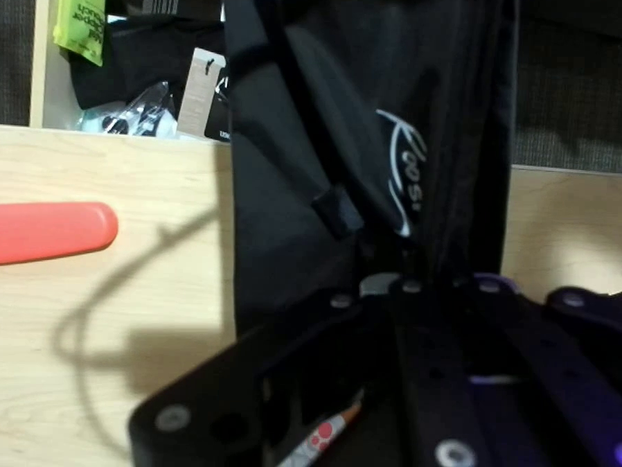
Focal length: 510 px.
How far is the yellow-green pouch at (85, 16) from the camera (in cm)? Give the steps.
Actual size ~ 4.9 cm
Endpoints: (56, 14), (105, 18)
Size in the image = sqrt((105 - 56)**2 + (18 - 14)**2) = 49 px
Distance = focal length * actual size / size in the image = 510 * 4.9 / 49 = 51.0 cm
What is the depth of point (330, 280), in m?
0.173
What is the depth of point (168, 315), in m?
0.382
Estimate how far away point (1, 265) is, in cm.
37.3
